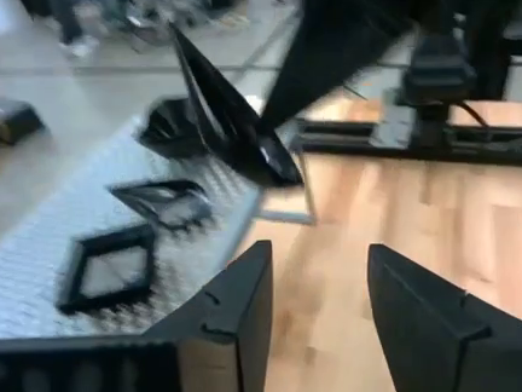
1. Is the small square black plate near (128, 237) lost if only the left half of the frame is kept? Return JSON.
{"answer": "no"}
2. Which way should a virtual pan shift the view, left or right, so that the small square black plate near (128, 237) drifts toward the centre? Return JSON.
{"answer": "left"}
